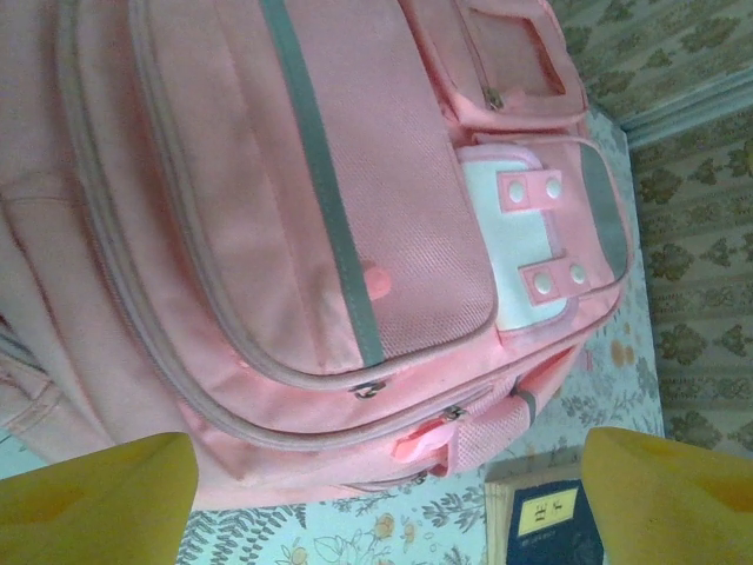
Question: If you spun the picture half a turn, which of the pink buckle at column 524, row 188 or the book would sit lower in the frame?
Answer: The pink buckle.

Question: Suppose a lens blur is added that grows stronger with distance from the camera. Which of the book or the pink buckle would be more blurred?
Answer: The book.

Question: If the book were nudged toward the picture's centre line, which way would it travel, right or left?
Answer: Left.

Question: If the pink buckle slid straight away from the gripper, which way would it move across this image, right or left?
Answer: Right.

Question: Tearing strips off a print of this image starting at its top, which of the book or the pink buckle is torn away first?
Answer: The pink buckle.

